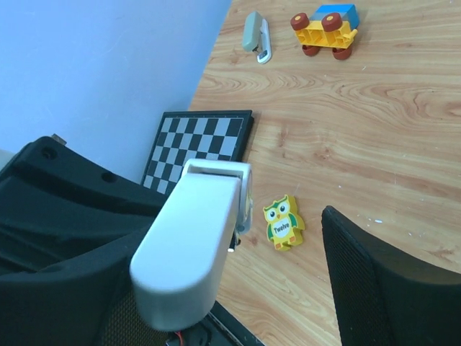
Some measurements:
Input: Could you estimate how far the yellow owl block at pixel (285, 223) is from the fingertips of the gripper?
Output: 28.7 cm
